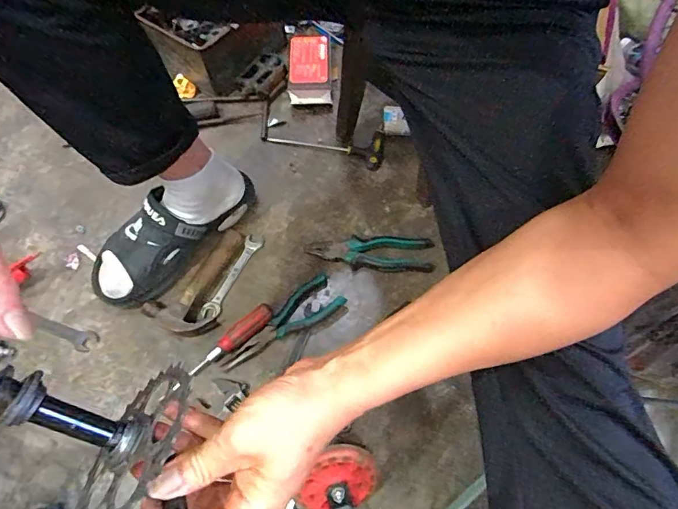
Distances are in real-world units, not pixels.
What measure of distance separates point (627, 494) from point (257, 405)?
0.890ft

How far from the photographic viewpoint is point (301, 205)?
0.753 metres

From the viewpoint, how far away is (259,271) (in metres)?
0.709

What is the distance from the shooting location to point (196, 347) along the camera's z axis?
2.156 ft

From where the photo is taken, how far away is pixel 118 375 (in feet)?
2.132

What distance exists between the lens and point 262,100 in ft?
2.787

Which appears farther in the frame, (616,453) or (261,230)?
(261,230)

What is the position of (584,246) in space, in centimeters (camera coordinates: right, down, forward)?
(15.6, -0.5, 26.8)

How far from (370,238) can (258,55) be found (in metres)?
0.447

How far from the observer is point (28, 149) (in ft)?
2.682

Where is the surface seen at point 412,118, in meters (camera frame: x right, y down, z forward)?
(0.078, -0.143, 0.462)

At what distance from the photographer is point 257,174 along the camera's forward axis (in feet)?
2.571

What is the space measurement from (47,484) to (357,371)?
52.3 cm

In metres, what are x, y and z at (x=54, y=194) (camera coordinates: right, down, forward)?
(-0.464, -0.099, 0.776)

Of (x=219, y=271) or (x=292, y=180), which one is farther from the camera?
(x=292, y=180)

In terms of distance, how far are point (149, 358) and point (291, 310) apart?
21.5 cm

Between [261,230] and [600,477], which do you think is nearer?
[600,477]

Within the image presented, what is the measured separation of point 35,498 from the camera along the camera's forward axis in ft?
1.914

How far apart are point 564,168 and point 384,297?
1.209 feet

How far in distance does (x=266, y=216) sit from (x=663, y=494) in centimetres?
61.4

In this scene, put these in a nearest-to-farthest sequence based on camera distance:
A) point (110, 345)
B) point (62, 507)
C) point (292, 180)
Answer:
1. point (62, 507)
2. point (110, 345)
3. point (292, 180)

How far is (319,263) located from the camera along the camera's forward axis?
71.6 cm

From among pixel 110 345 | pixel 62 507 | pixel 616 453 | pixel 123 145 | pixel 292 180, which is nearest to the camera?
pixel 616 453
